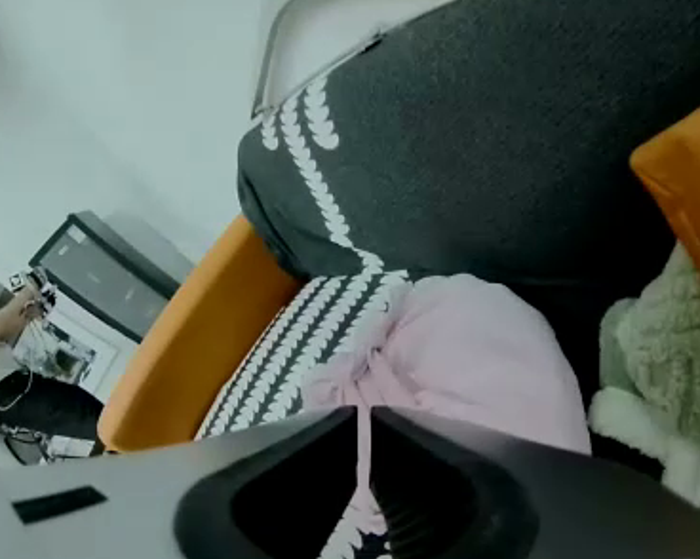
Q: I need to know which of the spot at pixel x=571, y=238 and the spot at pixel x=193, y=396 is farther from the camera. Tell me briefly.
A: Looks like the spot at pixel x=193, y=396.
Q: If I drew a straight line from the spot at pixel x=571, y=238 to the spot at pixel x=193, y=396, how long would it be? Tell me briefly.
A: Roughly 669 millimeters in a straight line.
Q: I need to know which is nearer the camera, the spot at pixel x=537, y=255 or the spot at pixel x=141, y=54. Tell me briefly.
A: The spot at pixel x=537, y=255, by the look of it.
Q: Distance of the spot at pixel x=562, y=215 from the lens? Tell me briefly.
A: Somewhere near 221 millimeters.
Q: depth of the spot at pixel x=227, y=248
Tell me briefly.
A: 561 millimeters or so.
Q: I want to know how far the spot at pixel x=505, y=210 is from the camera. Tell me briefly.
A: About 258 millimeters from the camera.
